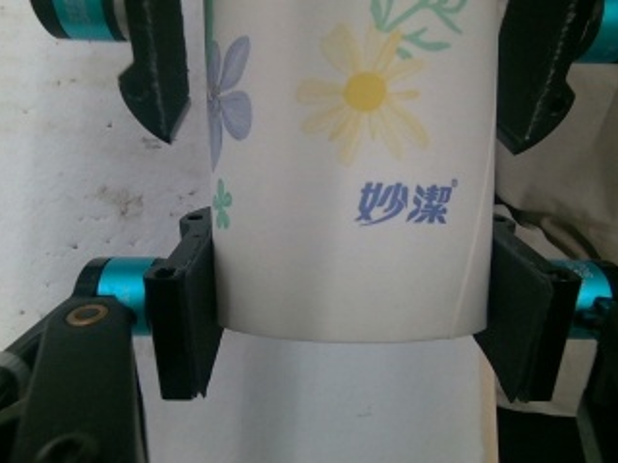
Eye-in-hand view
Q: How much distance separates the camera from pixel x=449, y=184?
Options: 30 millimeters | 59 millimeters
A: 59 millimeters
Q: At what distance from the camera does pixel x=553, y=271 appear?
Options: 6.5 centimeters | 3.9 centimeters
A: 6.5 centimeters
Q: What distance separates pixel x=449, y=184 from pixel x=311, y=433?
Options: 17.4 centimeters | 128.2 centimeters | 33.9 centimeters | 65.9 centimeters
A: 17.4 centimeters
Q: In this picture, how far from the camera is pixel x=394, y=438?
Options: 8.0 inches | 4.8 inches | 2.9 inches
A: 8.0 inches
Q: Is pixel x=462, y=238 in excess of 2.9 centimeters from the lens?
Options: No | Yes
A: Yes
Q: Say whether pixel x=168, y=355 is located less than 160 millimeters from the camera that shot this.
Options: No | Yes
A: Yes
